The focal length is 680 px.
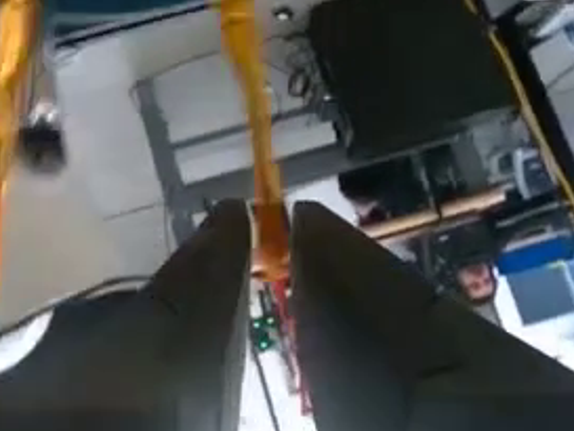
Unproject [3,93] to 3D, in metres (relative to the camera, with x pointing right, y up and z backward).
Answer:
(-0.048, 0.021, -0.110)

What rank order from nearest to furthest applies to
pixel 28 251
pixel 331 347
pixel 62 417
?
pixel 62 417 → pixel 331 347 → pixel 28 251

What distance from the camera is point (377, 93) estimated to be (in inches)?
94.65

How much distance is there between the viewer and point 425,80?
7.842 feet

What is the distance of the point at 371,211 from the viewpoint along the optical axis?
2.83 meters

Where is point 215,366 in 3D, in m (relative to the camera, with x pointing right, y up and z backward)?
(-0.007, -0.013, -0.062)

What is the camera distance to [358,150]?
2.39 metres

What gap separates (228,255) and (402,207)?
8.896ft

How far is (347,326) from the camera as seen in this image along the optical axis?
7.9 cm

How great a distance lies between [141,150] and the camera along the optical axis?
11.395 feet

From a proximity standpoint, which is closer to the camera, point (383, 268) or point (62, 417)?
point (62, 417)

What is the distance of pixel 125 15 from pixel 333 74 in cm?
235.2

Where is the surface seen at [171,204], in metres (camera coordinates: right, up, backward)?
(-0.451, 0.043, -2.598)

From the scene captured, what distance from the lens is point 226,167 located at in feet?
9.79

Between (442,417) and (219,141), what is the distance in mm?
2952

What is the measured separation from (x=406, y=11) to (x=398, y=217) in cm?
77.7

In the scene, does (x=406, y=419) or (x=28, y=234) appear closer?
(x=406, y=419)

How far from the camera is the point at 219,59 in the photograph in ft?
8.72

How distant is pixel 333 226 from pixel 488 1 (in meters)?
2.80

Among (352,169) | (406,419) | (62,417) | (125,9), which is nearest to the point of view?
(62,417)

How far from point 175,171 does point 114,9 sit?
8.271 ft

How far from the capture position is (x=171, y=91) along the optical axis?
281.8cm

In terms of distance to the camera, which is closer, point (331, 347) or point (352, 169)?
point (331, 347)
